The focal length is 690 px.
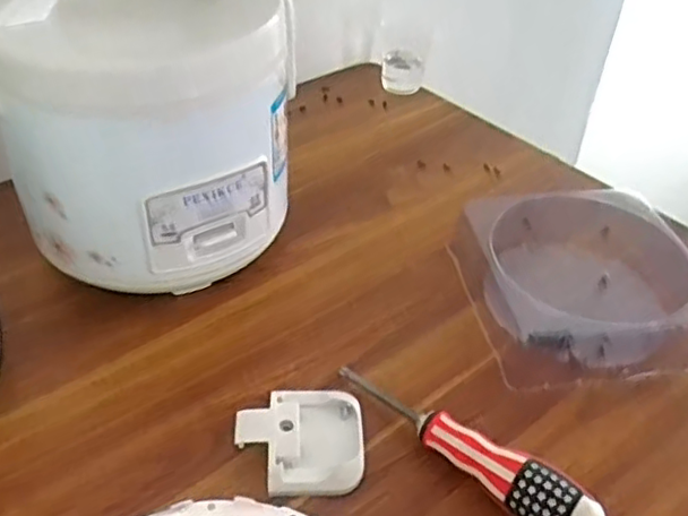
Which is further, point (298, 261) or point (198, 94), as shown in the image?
point (298, 261)

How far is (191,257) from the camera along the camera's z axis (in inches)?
19.30

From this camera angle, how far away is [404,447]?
43.9 cm

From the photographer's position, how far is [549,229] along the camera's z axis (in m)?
0.636

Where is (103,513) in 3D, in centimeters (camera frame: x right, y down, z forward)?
(-13.9, 14.8, 40.1)

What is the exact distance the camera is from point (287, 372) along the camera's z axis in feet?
1.589

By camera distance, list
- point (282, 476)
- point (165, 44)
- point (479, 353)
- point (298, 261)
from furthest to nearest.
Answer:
point (298, 261) → point (479, 353) → point (165, 44) → point (282, 476)

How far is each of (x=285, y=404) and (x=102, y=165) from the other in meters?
0.198

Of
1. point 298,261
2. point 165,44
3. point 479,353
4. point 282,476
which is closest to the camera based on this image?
point 282,476

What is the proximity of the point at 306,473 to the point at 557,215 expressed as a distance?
0.357 m

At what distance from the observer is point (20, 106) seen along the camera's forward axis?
1.417ft

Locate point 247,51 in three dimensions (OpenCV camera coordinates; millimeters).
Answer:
(-65, -138, 463)

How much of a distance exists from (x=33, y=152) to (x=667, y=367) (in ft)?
1.532

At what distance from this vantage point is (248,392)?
0.467m

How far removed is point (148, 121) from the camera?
1.509ft

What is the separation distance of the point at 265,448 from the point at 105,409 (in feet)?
0.374

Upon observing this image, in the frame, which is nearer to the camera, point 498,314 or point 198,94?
point 198,94

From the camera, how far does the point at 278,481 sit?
1.340 ft

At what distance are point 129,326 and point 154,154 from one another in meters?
0.128

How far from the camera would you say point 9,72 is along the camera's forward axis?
0.422 metres

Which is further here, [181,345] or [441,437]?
[181,345]

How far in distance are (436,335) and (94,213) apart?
25.9cm

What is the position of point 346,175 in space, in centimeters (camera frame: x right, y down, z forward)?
(0.3, -8.1, 68.2)
